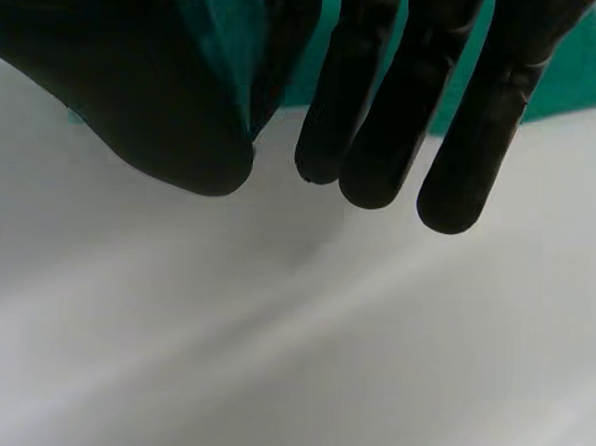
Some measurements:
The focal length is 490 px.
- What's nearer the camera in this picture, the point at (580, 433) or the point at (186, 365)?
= point at (186, 365)
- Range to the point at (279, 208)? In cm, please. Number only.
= 19.9
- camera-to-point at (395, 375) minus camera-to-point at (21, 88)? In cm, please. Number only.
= 5.7
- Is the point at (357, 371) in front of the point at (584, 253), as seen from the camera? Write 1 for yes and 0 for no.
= 1
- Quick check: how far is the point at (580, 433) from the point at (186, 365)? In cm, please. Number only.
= 22.5
